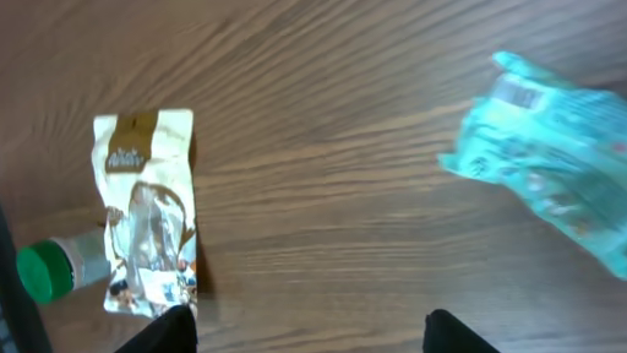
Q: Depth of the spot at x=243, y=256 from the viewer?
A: 0.385 meters
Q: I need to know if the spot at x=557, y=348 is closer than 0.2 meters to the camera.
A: No
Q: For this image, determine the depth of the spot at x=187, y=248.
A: 0.402 meters
